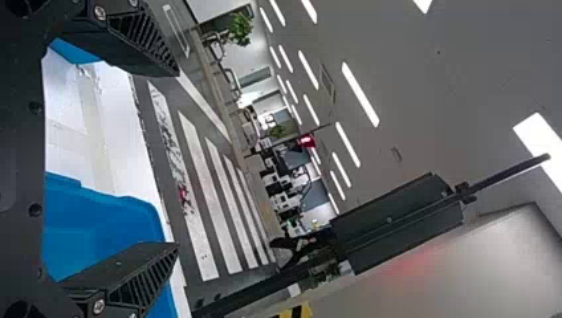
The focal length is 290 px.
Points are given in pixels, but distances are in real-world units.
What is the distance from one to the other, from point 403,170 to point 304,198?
5956mm

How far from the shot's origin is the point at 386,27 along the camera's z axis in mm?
3289

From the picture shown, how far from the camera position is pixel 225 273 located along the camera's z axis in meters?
3.086

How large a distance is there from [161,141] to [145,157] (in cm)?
236.1

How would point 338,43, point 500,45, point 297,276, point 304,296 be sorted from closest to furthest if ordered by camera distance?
point 297,276, point 500,45, point 304,296, point 338,43

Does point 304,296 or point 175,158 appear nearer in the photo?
point 304,296

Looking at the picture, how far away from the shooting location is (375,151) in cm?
533.8

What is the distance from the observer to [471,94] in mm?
2444

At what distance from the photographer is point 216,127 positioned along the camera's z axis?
243.68 inches

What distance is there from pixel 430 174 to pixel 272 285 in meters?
1.147

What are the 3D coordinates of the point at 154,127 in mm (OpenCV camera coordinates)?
(-1307, -298, 2860)

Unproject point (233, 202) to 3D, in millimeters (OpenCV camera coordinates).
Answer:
(-861, 741, 4808)

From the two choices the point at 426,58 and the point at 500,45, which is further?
the point at 426,58

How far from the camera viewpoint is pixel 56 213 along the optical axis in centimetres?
34.6

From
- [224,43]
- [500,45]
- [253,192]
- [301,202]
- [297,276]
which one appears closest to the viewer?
[297,276]

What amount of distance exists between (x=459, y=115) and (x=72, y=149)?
300.7 cm

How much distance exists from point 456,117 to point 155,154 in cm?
285.5

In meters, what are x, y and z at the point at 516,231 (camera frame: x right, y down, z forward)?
(1.734, 0.554, 2.145)

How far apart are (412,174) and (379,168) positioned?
1.288 meters

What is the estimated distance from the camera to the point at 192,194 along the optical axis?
312.7 cm

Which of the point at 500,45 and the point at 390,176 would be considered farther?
the point at 390,176

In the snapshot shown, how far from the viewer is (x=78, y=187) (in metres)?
0.343

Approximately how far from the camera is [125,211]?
433 mm
